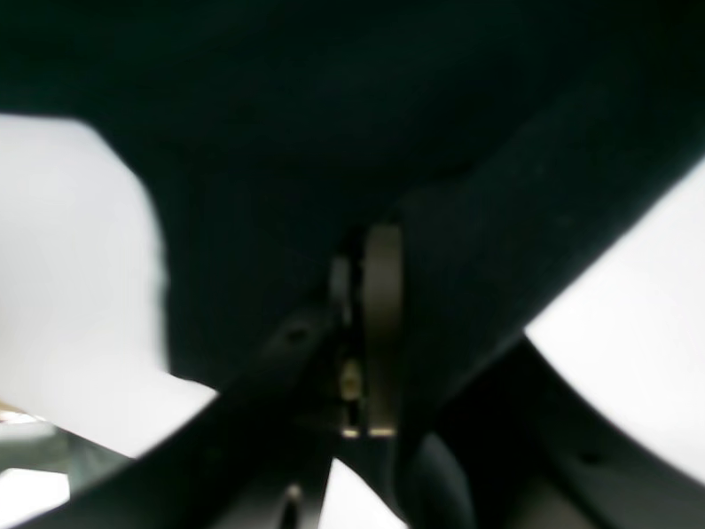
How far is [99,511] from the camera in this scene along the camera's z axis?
50 millimetres

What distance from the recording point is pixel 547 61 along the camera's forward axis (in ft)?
0.48

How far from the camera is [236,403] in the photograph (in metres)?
0.07

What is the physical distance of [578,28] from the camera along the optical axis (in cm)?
14.6

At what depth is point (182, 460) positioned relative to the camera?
0.06 m

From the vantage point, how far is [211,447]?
0.198ft

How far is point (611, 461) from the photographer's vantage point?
5.3 cm

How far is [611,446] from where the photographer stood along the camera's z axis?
0.06m
